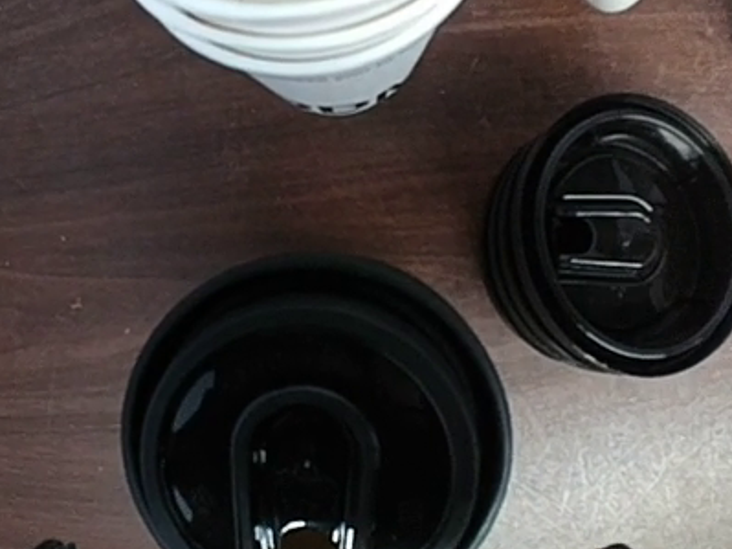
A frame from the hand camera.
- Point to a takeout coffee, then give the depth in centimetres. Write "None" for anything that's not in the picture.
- (316,436), 12.2 cm
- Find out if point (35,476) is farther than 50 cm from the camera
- No
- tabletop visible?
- Yes
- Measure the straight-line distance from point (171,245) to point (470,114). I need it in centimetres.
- My estimate is 13.1 cm.
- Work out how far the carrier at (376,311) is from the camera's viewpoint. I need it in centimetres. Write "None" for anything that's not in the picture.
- None
